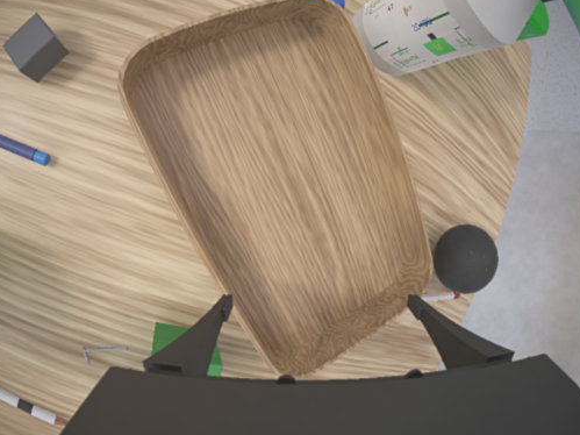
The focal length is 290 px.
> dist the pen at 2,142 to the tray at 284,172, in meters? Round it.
about 0.19 m
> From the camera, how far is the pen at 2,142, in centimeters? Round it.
about 12 cm
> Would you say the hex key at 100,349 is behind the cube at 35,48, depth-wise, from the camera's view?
yes
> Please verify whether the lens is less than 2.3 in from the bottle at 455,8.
no
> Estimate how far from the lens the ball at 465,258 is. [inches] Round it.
about 8 in
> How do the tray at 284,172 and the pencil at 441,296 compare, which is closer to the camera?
the tray
